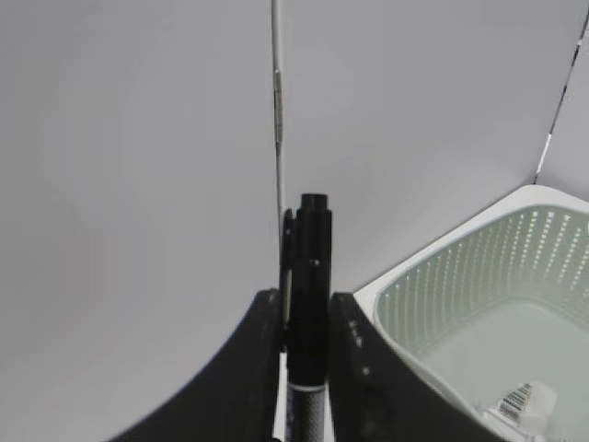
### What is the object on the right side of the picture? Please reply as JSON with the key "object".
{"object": "pale basket or bin with small holes in its sides"}

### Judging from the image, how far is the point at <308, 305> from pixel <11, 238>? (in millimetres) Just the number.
152

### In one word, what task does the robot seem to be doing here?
Grasping

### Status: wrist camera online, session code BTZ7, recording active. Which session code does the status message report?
The session code is BTZ7.

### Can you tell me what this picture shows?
A dark gripper points over a plain light grey surface, with a pale perforated container holding a small crumpled-looking white item off to the right.

